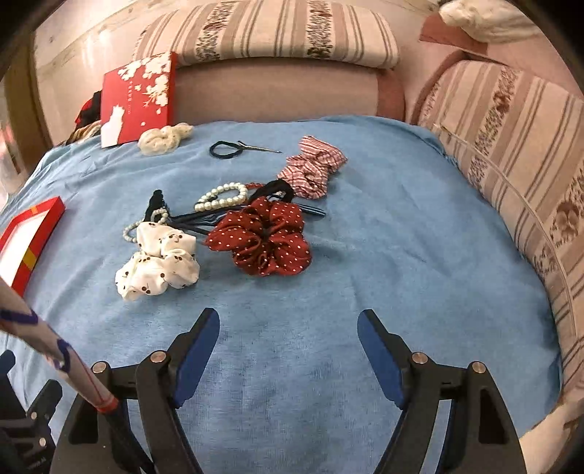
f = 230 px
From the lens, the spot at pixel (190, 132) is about 395 mm away.
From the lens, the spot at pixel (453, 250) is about 226 mm away.
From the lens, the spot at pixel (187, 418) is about 118 mm away.
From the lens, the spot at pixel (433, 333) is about 162 mm away.
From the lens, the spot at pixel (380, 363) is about 79 mm away.
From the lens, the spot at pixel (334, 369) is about 150 mm away.
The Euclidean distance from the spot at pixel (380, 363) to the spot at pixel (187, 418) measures 141 mm.
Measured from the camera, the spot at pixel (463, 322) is 164 mm away.
